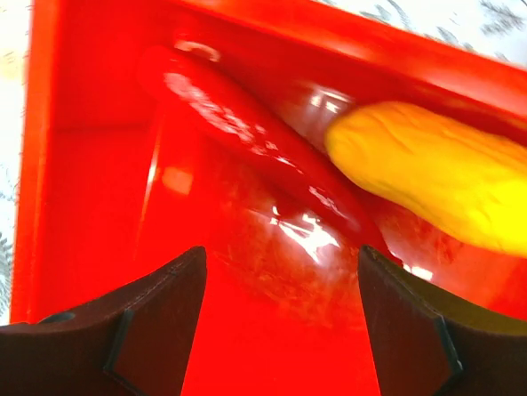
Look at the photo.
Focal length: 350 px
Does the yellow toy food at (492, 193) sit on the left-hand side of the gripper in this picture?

nope

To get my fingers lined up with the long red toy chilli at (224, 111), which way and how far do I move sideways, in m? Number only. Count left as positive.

0.028

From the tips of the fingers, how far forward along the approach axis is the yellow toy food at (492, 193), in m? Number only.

0.012

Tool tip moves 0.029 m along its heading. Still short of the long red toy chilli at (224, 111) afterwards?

yep

